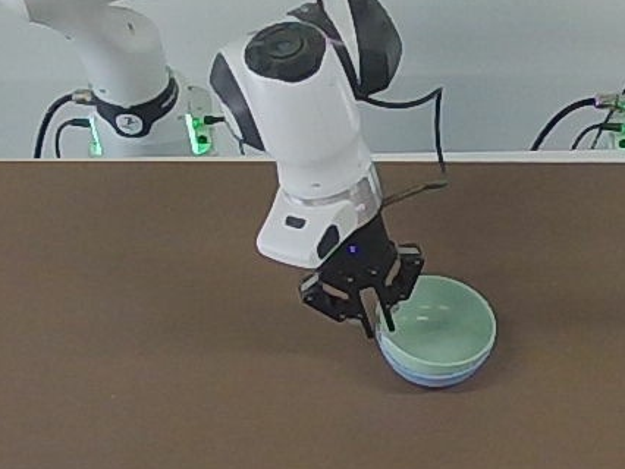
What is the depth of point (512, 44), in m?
1.850
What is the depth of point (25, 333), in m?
1.070
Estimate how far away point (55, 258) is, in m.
1.133
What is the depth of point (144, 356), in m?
1.053
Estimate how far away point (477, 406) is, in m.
1.023
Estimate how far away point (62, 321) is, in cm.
107.9
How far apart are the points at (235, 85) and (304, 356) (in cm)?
36.4
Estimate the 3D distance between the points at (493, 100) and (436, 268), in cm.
93.2
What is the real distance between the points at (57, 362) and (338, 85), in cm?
51.9
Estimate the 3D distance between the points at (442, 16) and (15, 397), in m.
1.151
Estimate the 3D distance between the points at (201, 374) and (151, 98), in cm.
45.5
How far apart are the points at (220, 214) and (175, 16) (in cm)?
77.3
